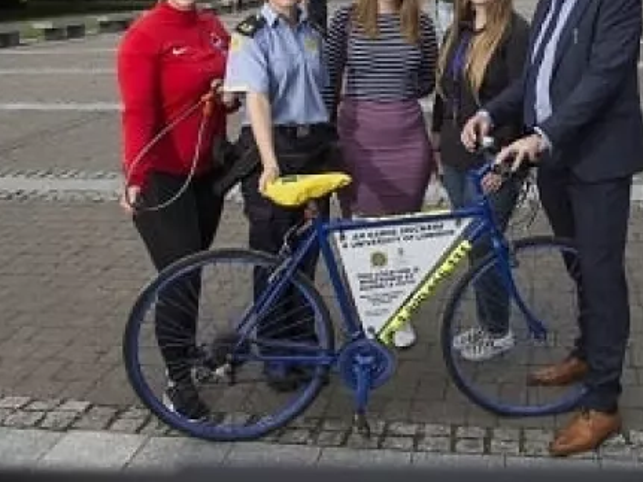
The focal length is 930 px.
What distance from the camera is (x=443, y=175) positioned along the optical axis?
4.64 m

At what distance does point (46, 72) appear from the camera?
48.5 ft

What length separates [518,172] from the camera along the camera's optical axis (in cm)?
372

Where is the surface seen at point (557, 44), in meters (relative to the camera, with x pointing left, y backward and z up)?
(-0.90, -3.41, 0.75)

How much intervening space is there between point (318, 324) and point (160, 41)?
1254 mm

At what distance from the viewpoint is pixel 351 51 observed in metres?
4.03

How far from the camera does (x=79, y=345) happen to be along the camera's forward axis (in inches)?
178

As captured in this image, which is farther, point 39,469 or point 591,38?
point 591,38

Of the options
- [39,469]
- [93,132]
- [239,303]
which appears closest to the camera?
[39,469]

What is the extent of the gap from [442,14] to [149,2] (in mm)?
25509

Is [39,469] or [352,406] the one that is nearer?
[39,469]

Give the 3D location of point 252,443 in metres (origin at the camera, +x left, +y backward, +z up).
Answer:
(0.24, -3.61, -0.74)

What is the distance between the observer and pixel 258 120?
3715 millimetres

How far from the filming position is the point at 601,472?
603 millimetres

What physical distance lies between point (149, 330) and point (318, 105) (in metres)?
1.12

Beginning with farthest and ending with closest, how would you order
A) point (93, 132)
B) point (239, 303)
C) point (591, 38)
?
point (93, 132)
point (239, 303)
point (591, 38)

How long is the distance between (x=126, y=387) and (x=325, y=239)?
1139 mm

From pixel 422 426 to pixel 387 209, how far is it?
0.95 meters

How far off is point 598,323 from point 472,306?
58cm

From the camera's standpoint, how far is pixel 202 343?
3.94 meters

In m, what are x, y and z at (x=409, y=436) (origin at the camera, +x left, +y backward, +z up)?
(-0.34, -3.60, -0.73)

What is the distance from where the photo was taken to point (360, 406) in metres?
3.65

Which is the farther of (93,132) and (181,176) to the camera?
(93,132)
